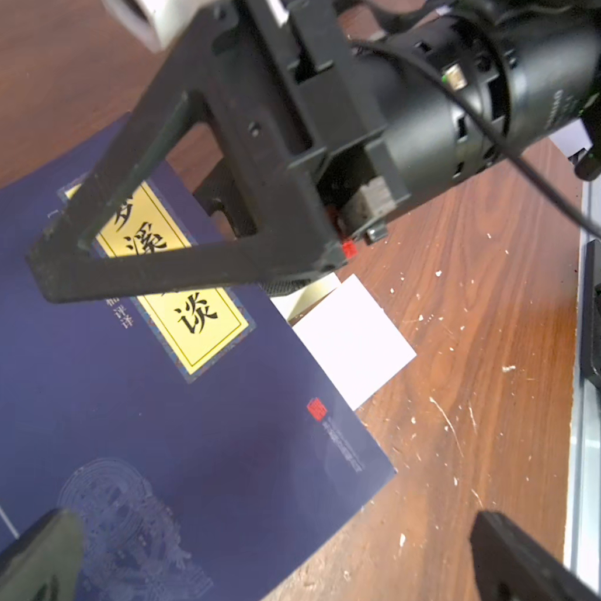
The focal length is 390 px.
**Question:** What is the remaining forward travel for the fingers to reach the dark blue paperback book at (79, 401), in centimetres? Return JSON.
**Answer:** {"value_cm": 6.0}

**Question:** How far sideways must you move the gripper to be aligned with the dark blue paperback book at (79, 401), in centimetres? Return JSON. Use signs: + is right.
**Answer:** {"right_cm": -7.9}

